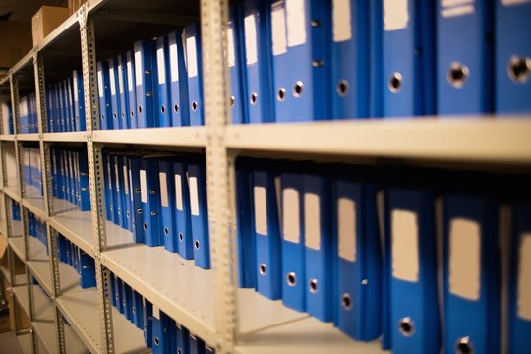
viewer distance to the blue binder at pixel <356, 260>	1.41 m
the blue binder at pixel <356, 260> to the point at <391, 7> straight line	0.50 m
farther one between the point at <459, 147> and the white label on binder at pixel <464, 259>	the white label on binder at pixel <464, 259>
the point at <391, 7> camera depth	1.27 m
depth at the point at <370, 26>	1.34 m
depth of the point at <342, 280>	1.44 m
